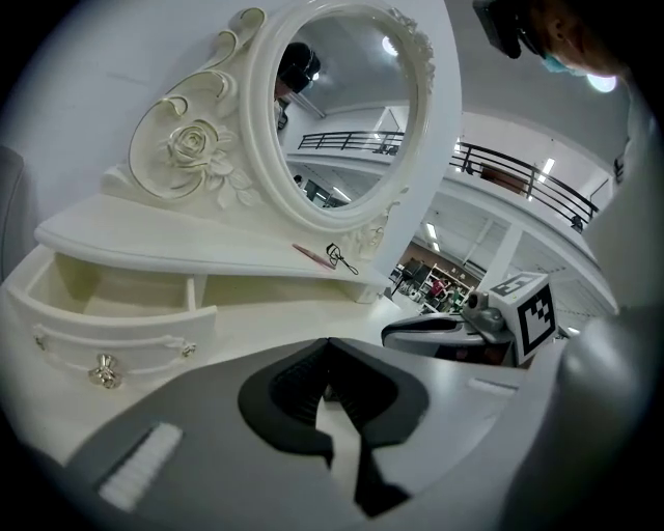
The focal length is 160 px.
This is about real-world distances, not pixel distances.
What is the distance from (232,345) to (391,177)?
588 millimetres

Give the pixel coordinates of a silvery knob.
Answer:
(103, 372)

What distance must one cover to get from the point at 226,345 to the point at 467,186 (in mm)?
3668

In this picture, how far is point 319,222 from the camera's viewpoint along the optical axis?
33.5cm

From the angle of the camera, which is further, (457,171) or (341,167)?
(341,167)

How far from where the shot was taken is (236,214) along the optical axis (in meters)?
0.228

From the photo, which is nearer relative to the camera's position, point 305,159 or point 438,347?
point 438,347

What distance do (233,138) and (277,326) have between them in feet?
0.927

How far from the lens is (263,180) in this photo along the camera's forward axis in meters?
0.220

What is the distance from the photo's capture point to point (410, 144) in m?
0.424

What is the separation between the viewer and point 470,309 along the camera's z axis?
14.7 cm

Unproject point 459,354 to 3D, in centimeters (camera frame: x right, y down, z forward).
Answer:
(12.3, 8.7, 11.1)

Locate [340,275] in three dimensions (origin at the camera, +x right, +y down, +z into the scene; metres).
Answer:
(0.022, 0.024, 0.305)

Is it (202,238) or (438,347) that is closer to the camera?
(438,347)

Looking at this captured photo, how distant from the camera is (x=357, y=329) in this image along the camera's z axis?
0.328 metres

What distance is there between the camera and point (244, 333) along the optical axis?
179 millimetres

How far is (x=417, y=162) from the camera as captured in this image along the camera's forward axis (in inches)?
18.27

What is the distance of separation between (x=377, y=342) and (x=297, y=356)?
294 mm
